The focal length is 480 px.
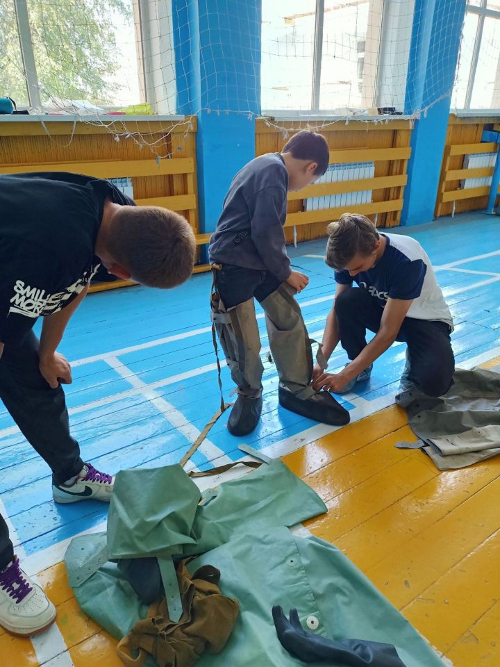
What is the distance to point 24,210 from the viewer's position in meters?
1.08

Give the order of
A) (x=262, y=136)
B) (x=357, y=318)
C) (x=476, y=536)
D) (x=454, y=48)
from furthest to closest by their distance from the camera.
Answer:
(x=454, y=48) > (x=262, y=136) > (x=357, y=318) > (x=476, y=536)

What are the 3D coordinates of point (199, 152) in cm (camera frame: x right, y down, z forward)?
(-45, -162, 426)

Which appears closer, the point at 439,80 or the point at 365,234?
the point at 365,234

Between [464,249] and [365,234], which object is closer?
[365,234]

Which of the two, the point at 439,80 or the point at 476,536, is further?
the point at 439,80

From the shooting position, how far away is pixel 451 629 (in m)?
1.31

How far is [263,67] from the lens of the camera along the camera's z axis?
4648 mm

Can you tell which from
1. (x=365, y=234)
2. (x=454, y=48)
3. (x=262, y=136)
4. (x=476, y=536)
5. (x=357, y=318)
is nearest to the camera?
(x=476, y=536)

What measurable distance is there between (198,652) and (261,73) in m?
4.66

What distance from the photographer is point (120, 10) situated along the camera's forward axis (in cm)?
384

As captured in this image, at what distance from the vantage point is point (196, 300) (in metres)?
3.82

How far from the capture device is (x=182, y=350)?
117 inches

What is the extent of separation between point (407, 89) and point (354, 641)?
6.11 m

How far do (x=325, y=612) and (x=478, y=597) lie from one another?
466mm

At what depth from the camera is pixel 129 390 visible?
8.28 feet

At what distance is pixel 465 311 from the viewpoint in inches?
139

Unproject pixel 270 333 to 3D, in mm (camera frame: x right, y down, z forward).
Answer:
(98, 2, 2277)

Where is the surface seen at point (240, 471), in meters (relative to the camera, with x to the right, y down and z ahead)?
(-0.04, 0.56, 1.93)

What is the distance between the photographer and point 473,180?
702 cm

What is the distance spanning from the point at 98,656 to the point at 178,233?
1129 millimetres

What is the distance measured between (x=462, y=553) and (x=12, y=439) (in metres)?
1.86

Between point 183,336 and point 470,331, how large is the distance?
1927mm
